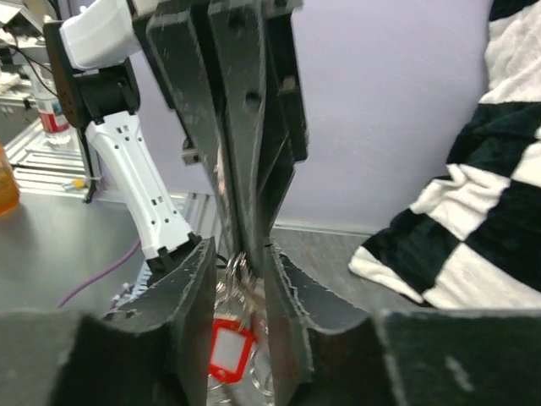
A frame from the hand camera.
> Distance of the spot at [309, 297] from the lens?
Around 8.7 cm.
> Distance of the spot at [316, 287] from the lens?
Around 9.4 cm.
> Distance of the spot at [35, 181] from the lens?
Around 78.6 cm.
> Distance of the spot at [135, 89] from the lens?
Around 47.8 cm.
